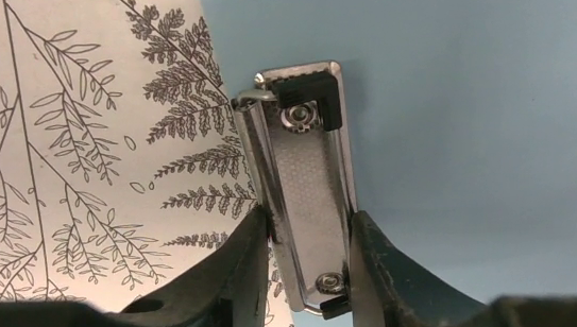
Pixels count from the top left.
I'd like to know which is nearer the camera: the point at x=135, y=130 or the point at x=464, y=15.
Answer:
point at x=464, y=15
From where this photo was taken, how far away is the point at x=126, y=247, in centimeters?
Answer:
16.0
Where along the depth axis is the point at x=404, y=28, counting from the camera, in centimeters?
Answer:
10.9
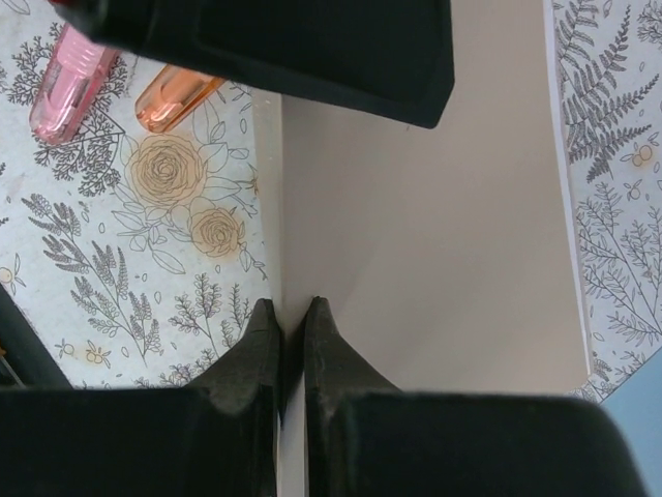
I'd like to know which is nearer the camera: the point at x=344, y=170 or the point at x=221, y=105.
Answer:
point at x=344, y=170
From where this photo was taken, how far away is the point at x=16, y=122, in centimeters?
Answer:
21.6
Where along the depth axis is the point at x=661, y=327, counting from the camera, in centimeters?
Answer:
30.1
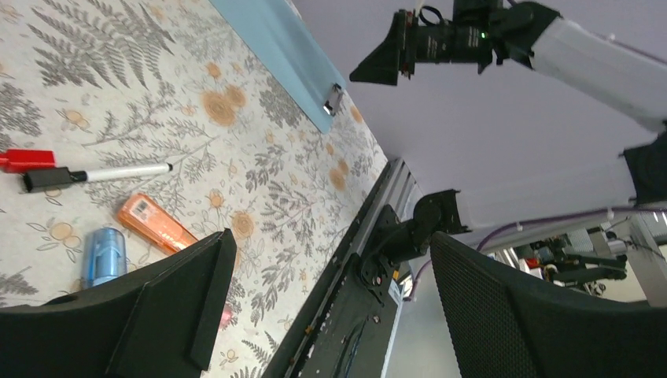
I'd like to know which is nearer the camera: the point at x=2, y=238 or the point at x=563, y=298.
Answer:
point at x=563, y=298
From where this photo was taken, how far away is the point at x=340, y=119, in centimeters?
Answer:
64.1
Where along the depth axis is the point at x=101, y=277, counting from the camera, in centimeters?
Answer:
22.7
